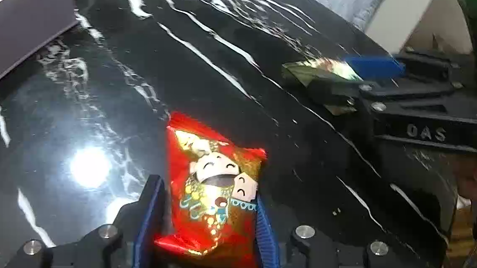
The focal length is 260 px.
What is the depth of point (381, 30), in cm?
105.5
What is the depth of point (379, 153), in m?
0.159
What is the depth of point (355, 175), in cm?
14.6
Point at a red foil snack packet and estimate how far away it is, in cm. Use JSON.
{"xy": [212, 173], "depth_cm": 9.8}
